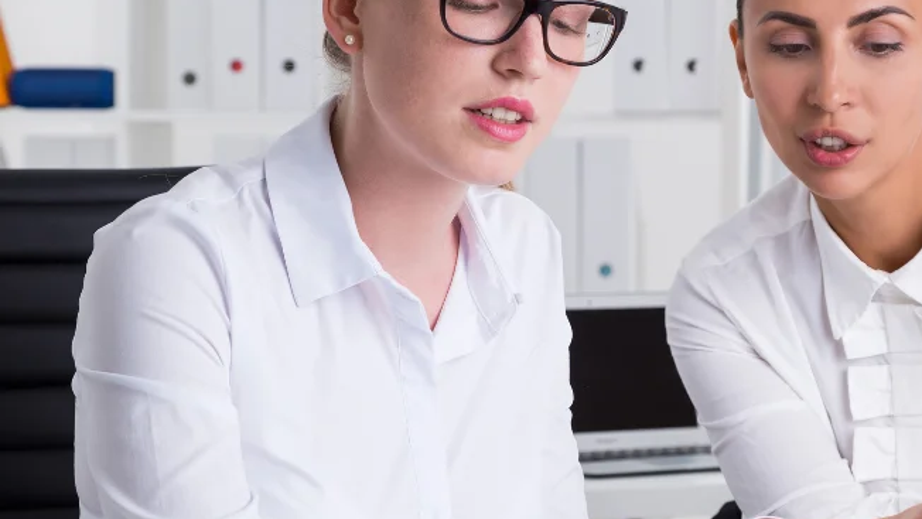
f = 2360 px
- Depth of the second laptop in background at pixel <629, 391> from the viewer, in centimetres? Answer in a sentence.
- Seen from the camera, the second laptop in background at pixel <629, 391> lies at a depth of 326.0 centimetres.
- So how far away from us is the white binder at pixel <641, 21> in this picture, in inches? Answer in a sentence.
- Seen from the camera, the white binder at pixel <641, 21> lies at a depth of 144.8 inches.
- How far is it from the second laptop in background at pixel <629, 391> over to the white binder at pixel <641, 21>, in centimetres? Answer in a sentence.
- The estimated distance from the white binder at pixel <641, 21> to the second laptop in background at pixel <629, 391> is 69.1 centimetres.
